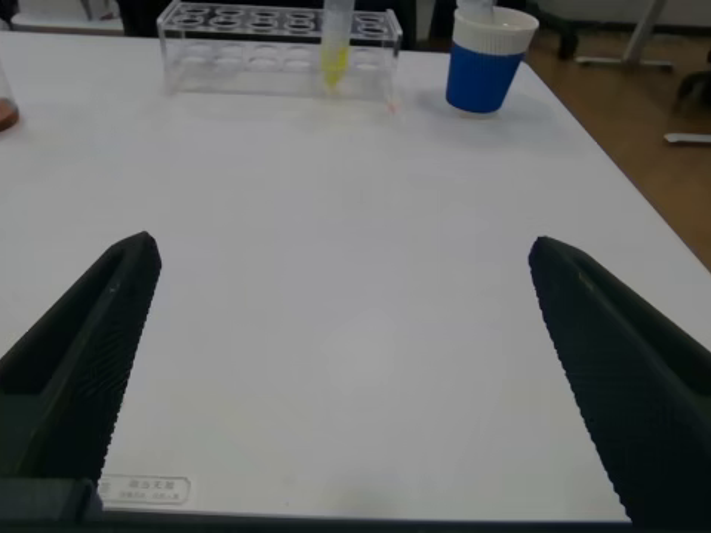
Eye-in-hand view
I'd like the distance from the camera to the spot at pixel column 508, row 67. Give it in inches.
18.8 in.
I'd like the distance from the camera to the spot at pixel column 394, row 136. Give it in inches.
18.3 in.
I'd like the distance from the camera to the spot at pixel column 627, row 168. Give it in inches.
78.9 in.
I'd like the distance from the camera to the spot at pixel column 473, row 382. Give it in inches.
10.6 in.
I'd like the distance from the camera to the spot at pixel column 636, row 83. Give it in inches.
105.3 in.
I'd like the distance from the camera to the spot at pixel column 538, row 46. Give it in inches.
118.4 in.
